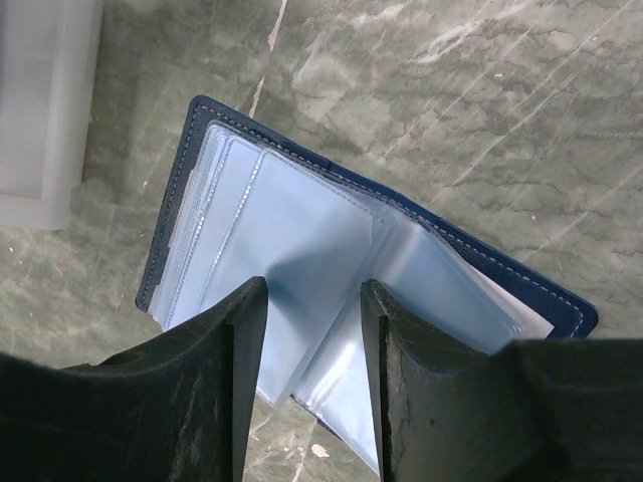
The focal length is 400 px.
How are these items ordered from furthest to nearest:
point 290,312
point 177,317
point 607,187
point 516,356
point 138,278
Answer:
point 138,278, point 177,317, point 290,312, point 607,187, point 516,356

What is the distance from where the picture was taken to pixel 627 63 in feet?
0.36

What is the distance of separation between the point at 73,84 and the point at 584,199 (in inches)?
8.51

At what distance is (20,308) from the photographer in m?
0.26

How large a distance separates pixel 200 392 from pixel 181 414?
0.01 m

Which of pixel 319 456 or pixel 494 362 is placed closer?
pixel 494 362

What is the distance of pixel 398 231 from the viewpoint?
0.441ft

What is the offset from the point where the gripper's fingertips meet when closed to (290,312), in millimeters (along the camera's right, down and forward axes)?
(-12, 12, 3)

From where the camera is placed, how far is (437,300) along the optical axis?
134mm

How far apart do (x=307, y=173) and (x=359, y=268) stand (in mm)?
38

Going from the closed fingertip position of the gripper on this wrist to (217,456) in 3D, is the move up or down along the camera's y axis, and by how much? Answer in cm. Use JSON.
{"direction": "down", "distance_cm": 3.5}

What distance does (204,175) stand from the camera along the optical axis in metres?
0.16

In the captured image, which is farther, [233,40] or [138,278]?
[138,278]

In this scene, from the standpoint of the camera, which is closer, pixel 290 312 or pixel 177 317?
pixel 290 312

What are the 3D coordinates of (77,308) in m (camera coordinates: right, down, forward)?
(-0.152, 0.043, 0.237)

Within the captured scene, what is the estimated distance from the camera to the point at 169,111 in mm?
179

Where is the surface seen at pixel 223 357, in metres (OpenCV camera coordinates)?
(-0.027, 0.030, 0.100)

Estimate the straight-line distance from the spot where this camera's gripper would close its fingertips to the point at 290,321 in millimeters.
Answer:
20

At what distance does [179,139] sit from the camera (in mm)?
179

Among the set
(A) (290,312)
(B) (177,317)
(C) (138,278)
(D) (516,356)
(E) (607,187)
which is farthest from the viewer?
(C) (138,278)

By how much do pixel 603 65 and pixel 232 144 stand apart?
0.396 feet

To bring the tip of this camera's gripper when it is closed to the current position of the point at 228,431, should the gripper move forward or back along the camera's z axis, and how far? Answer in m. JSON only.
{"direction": "back", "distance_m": 0.047}

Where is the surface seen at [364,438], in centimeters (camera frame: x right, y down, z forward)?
(1.4, 7.8, 15.3)

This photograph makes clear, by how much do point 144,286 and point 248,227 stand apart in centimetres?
8.4

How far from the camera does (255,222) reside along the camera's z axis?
15.0 cm

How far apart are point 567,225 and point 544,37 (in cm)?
5.7

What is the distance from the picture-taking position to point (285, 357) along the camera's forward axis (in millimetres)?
157
